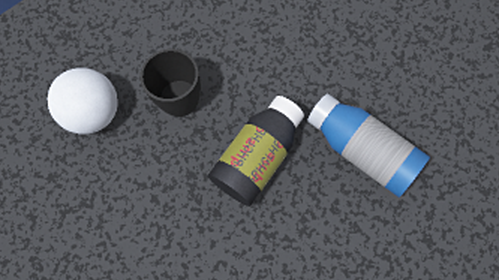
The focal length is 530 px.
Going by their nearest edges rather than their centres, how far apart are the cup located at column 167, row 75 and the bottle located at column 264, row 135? ~0.048 m.
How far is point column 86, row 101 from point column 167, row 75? ~0.078 m.
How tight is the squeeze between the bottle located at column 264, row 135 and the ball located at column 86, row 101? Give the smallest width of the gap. ~0.099 m.
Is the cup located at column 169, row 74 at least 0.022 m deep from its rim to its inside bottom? Yes.
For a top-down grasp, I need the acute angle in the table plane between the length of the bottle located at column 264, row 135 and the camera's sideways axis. ~55 deg.
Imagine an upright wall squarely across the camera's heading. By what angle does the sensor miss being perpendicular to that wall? ~20 deg.
